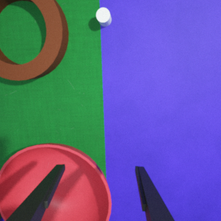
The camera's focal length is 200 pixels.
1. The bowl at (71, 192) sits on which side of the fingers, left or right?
left
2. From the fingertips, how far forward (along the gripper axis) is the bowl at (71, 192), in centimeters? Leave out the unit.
10.2
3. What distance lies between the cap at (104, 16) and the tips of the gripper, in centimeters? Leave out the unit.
15.6
